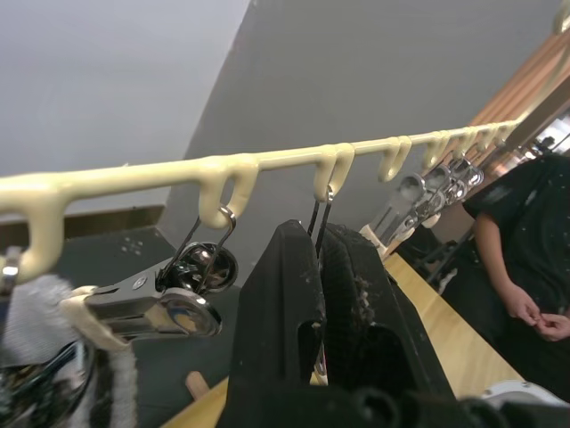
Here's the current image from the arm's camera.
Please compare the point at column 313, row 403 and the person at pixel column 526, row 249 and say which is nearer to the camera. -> The point at column 313, row 403
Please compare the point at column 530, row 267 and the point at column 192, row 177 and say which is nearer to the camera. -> The point at column 192, row 177
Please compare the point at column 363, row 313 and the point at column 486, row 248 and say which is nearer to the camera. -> The point at column 363, row 313
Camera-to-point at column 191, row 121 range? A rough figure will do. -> 1060 mm
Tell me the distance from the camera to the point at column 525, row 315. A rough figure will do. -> 954 mm
